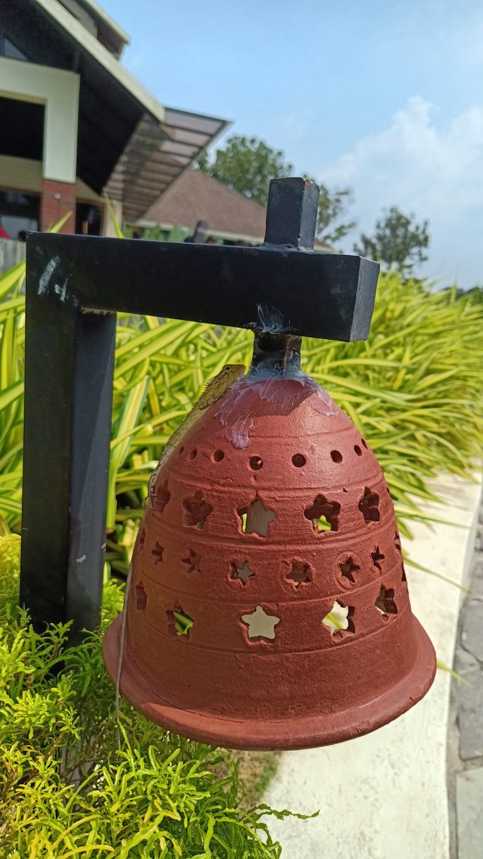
The depth gap between the surface at (229, 618) and the farther black metal bracket @ (89, 364) is 14.2 cm.
A straight line from the flared rim of bell @ (273, 727) to the yellow lizard @ (197, 411) would be 20.1 cm long.
Comparing the flared rim of bell and the yellow lizard, the more distant object is the yellow lizard.
The distance of the surface at (229, 618) from the black metal bracket @ (89, 364) is about 24.4 cm.
The camera's distance to the surface at (63, 448) is greater than its distance to the surface at (342, 460) by 12.4 cm.
